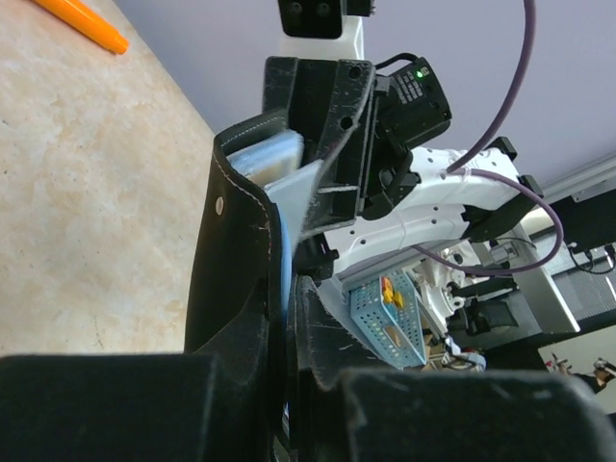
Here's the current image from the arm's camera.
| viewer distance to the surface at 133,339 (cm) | 42 |
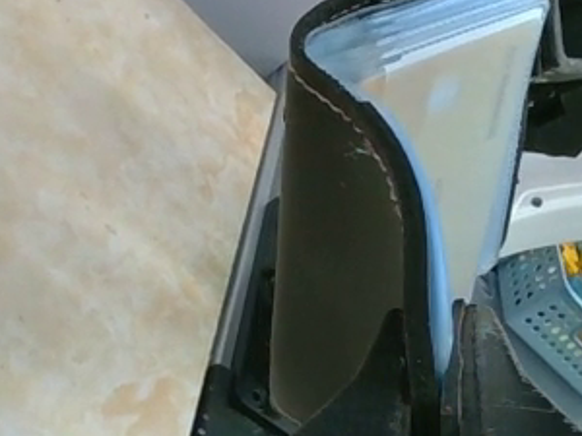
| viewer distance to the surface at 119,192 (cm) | 52 |
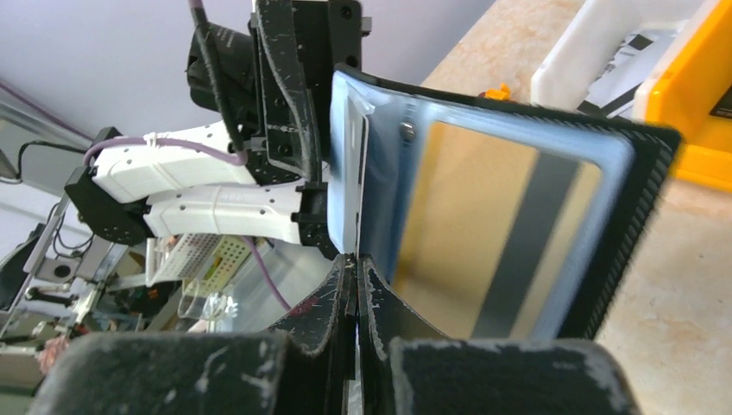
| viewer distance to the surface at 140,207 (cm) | 45 |
